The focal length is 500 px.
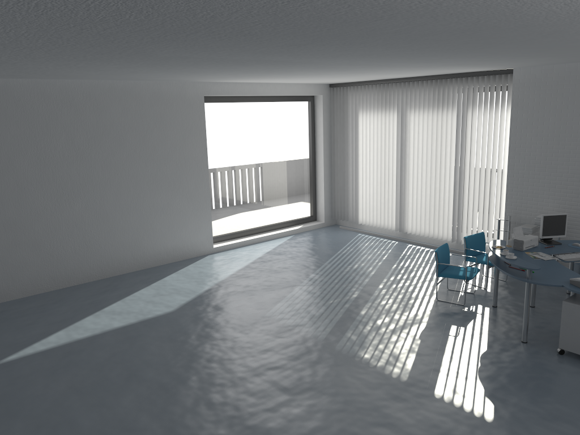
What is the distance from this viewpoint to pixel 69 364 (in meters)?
5.50

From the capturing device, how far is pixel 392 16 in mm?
3130

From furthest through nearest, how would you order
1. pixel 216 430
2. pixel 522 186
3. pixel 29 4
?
pixel 522 186 → pixel 216 430 → pixel 29 4

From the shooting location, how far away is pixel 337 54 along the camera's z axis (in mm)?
5172

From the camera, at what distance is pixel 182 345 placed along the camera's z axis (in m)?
5.86

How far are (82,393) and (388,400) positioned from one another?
2.95 meters

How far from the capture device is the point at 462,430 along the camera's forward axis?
418cm

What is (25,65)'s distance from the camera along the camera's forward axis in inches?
211

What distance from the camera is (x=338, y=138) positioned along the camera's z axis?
1112 cm

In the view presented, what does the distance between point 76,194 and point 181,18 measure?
5657 mm

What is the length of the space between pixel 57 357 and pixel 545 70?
7762 millimetres

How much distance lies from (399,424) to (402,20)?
3.22 metres

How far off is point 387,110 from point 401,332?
540 centimetres

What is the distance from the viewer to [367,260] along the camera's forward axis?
892 centimetres

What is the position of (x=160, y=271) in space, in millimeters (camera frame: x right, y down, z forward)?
(-2232, 933, 8661)

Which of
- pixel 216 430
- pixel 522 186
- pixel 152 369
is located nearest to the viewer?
pixel 216 430

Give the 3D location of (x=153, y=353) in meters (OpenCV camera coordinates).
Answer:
(-1.55, 1.54, 5.68)

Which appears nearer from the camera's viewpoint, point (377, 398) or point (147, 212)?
point (377, 398)

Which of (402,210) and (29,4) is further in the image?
(402,210)

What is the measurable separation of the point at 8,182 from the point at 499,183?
7740 millimetres

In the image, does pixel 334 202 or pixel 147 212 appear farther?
pixel 334 202

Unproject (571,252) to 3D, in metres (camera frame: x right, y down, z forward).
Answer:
(3.66, 0.45, 6.53)

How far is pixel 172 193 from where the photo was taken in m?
8.97
